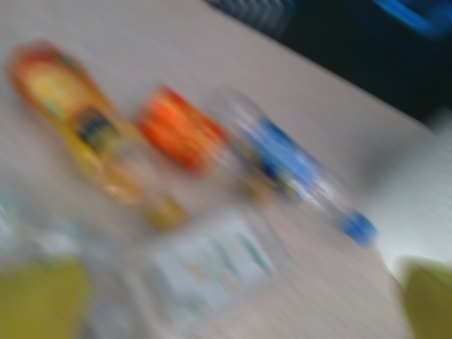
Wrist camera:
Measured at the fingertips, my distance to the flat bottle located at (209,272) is 0.168 metres.
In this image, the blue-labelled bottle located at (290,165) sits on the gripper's right.
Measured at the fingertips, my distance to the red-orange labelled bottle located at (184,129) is 0.234 metres.
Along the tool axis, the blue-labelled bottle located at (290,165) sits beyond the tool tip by 0.245 metres.
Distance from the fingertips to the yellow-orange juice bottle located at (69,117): 0.242 metres.
